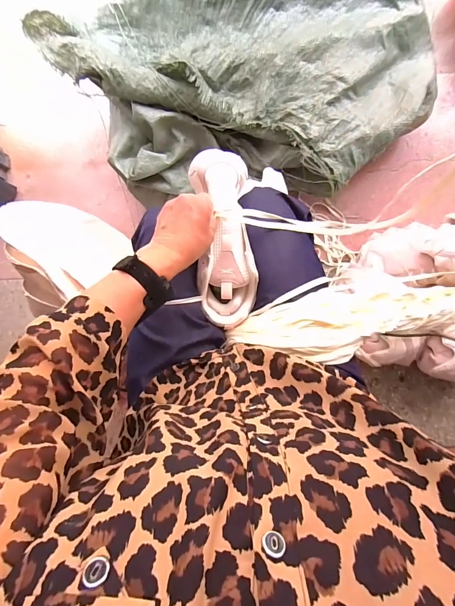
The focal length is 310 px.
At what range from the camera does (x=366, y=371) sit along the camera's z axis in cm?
89.8

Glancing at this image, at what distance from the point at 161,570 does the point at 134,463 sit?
0.079m

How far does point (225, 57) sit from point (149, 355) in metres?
0.619

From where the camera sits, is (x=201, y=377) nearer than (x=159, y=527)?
No

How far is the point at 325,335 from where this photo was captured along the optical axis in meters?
0.430

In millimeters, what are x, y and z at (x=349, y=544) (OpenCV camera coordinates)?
(62, 124, 162)

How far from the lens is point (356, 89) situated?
0.673 metres

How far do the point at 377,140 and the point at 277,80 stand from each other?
25.6 cm

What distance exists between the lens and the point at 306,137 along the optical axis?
0.653 m

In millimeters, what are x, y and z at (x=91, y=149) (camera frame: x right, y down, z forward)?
(-389, -439, 902)

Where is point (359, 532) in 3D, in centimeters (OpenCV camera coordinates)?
(6.9, 12.1, 16.5)

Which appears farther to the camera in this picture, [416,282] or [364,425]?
[416,282]

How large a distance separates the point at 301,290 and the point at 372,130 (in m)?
0.478

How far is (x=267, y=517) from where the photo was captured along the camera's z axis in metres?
0.173

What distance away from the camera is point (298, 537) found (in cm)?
16.6

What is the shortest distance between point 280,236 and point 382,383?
65.0 cm

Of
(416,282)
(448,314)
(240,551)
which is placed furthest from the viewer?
(416,282)

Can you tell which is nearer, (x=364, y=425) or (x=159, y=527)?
(x=159, y=527)

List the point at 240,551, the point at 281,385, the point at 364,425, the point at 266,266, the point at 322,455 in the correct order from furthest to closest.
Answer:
the point at 266,266, the point at 281,385, the point at 364,425, the point at 322,455, the point at 240,551

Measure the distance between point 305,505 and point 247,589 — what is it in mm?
51

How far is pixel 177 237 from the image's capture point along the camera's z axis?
353 mm

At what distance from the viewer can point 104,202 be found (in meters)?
0.923

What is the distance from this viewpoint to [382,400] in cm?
89.7
